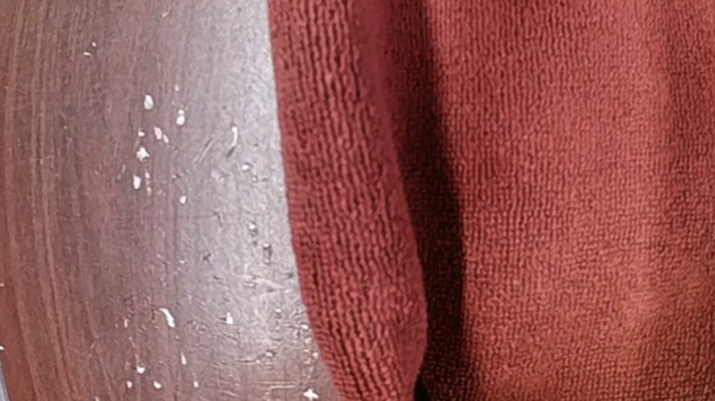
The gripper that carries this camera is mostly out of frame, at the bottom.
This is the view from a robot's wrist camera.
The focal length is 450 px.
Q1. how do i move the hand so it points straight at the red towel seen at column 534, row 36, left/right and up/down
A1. 3 cm to the right; 7 cm up

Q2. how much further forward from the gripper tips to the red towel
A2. 2 cm

